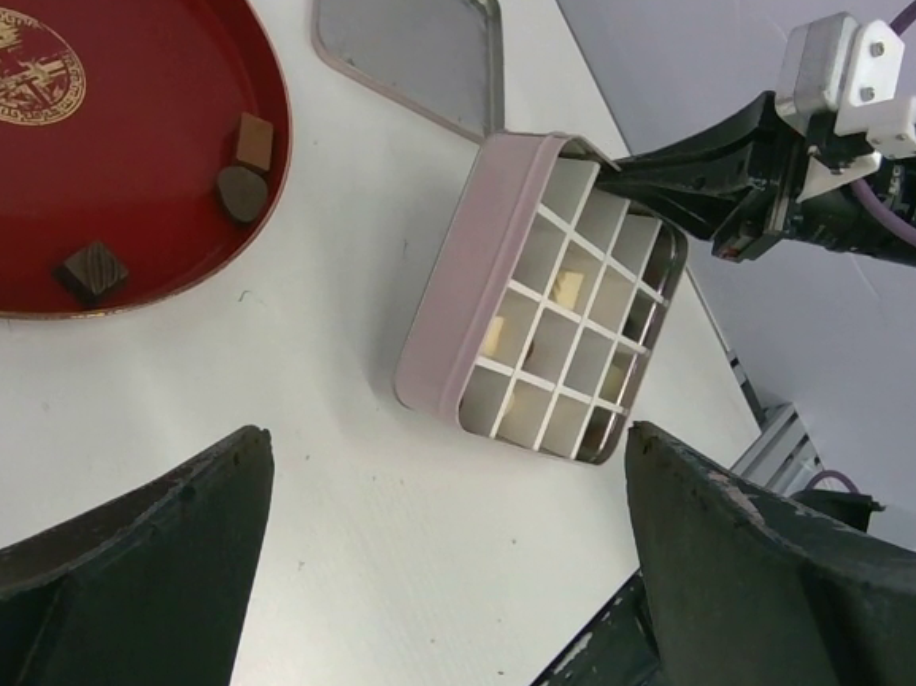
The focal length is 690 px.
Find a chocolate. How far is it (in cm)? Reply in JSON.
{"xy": [91, 273], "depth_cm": 34.2}
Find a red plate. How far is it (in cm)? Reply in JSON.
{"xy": [64, 129], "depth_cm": 37.1}
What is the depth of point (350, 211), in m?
0.483
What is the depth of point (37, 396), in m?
0.327
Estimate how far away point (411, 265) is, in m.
0.503
